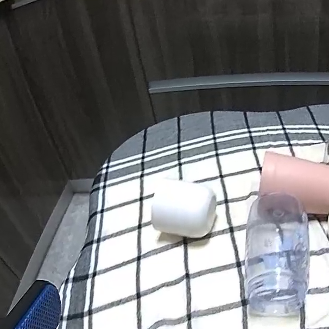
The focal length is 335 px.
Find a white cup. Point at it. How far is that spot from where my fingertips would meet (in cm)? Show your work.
Where the fingertips would meet: at (196, 275), depth: about 13.1 cm
White cup: at (184, 208), depth: about 38.3 cm
Forward = object depth - fingertip depth = 38.3 - 13.1 = 25.2 cm
Right of the fingertips: about -1.5 cm
Down from the fingertips: about -1.1 cm
Total distance = sqrt(forward^2 + right^2 + down^2) = sqrt(25.2^2 + (-1.5)^2 + (-1.1)^2) = 25.3 cm
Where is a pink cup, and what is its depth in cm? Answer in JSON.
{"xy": [302, 181], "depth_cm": 38.4}
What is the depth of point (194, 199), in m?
0.385
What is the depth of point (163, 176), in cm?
51.6
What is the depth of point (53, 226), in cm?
108.6
